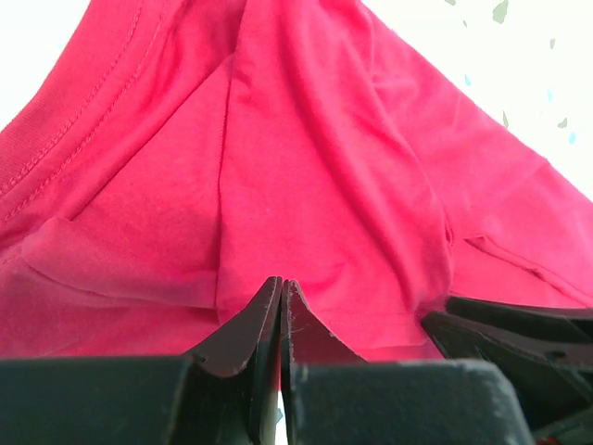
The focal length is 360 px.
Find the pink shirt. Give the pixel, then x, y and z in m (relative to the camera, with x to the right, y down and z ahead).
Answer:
(306,167), at (0.002, -0.031, 0.191)

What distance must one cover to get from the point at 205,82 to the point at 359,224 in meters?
0.112

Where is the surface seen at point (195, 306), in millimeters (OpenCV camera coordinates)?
(-50, 38, 169)

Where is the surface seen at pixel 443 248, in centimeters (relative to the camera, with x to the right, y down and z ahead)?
(9.1, 1.5, 23.3)

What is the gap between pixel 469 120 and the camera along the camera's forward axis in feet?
0.795

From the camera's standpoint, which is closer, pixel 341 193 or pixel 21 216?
pixel 21 216

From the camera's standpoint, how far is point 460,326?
0.694 ft

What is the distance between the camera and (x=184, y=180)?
16.5 cm

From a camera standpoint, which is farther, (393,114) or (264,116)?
(393,114)

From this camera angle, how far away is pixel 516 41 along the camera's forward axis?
11.07 inches

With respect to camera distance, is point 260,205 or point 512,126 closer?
point 260,205

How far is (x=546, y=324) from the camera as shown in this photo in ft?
0.679

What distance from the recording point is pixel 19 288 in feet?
0.417

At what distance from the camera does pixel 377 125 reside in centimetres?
19.5

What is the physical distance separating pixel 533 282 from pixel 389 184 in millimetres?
213

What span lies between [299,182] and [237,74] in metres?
0.060

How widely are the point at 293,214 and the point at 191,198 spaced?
0.173 ft

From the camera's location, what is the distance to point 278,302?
11.4 cm
